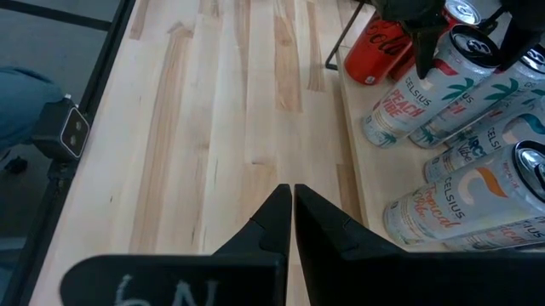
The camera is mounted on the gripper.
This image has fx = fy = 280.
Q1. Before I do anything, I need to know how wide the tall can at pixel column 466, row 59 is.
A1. roughly 2 in

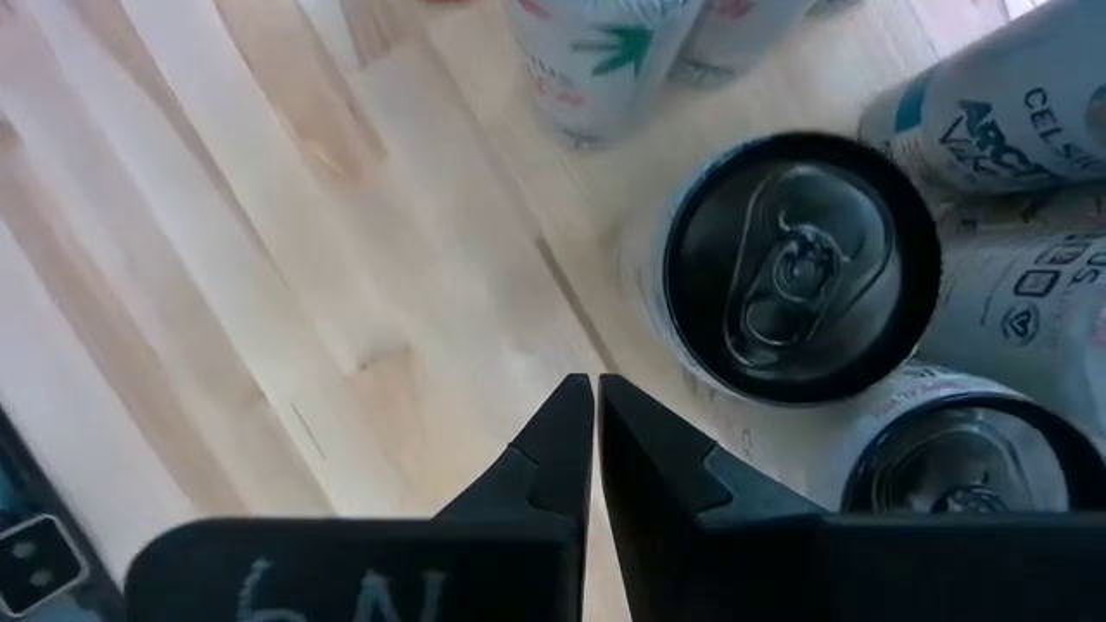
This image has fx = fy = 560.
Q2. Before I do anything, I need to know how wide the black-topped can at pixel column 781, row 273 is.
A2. roughly 2 in

